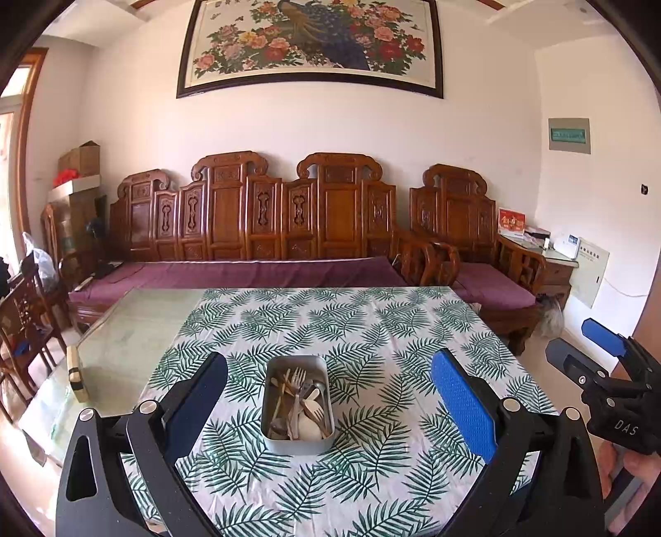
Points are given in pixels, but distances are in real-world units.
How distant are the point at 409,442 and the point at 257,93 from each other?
1.810 m

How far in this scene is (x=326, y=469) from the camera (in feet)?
1.094

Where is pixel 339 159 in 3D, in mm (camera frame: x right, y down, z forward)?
(56, -737, 1419)

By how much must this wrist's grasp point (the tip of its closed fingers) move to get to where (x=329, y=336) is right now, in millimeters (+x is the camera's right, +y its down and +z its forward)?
(-1, 115, 548)

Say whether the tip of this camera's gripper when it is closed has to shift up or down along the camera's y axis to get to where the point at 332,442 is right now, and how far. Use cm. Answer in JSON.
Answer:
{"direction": "down", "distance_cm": 23.6}

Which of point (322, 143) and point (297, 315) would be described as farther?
point (322, 143)

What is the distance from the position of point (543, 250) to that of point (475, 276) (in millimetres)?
757

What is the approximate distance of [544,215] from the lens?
1.527m

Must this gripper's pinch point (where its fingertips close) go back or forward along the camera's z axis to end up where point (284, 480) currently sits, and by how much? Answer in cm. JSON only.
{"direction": "forward", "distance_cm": 17.8}

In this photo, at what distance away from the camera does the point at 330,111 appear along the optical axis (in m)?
1.326

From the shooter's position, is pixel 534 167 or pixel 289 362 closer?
pixel 289 362

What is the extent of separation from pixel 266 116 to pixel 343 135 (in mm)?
503

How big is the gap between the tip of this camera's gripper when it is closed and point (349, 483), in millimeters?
340

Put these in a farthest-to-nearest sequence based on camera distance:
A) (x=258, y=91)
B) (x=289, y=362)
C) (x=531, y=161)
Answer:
(x=531, y=161), (x=258, y=91), (x=289, y=362)

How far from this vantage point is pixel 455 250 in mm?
1035

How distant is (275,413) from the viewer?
42.1cm

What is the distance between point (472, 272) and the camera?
1.375 meters

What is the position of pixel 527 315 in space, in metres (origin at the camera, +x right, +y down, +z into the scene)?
(1.116, 0.193, 1.108)

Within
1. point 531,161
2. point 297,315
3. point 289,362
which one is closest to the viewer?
point 289,362

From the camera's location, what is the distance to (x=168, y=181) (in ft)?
4.536

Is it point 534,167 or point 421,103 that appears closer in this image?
point 421,103

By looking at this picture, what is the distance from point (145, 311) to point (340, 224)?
3.804 ft

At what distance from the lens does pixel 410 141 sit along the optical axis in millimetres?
1414

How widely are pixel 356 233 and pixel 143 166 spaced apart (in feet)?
5.294

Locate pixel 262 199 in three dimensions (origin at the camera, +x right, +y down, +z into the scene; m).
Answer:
(-0.415, -0.497, 1.459)

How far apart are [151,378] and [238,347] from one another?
25.0 centimetres

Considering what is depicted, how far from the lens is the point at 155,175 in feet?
4.418
